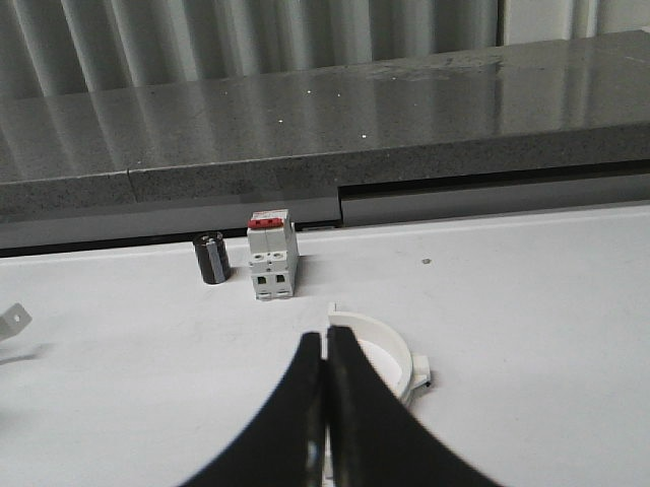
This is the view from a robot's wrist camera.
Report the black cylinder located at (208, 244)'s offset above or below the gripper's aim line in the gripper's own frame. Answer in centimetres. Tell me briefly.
Move 11.3 centimetres down.
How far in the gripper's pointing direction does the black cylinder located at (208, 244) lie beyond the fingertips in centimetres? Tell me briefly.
Looks like 35.7 centimetres.
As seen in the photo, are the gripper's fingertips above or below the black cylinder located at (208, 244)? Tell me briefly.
The gripper's fingertips appear below the black cylinder located at (208, 244) in the photo.
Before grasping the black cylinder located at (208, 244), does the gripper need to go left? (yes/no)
yes
